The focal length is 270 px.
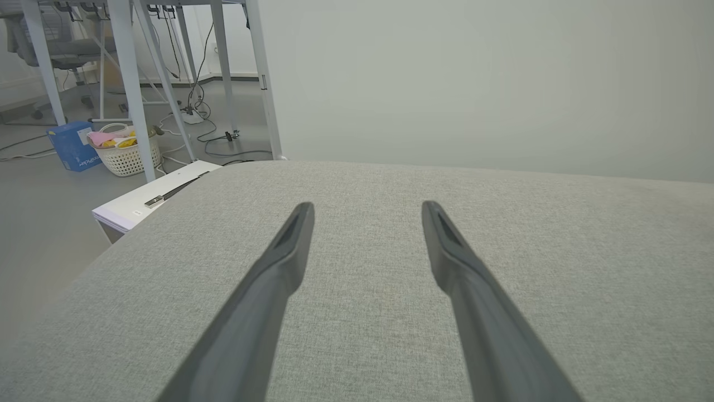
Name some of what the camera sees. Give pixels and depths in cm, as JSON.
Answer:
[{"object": "blue box", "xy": [70, 146], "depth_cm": 121.8}, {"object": "laundry basket", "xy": [124, 151], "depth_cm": 114.9}]

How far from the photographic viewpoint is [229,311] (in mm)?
64

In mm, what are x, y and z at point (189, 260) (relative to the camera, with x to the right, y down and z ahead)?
(-171, 70, 275)

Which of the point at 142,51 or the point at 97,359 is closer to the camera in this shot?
the point at 97,359

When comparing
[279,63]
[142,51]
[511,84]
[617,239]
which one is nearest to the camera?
[617,239]

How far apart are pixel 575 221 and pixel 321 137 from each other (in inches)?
22.16

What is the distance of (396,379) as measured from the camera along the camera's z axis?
182 mm

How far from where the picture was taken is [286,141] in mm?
742

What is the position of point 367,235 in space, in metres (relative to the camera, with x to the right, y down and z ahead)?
(0.012, 0.047, 0.295)

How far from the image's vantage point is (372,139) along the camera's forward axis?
691 millimetres

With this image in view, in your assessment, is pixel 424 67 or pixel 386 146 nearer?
pixel 424 67

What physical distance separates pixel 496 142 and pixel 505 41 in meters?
0.214

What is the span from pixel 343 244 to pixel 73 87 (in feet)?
10.396

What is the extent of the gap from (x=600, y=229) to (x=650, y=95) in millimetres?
464

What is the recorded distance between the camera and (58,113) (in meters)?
1.260

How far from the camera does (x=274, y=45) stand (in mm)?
610

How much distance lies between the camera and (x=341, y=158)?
29.04 inches

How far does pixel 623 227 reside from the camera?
301mm
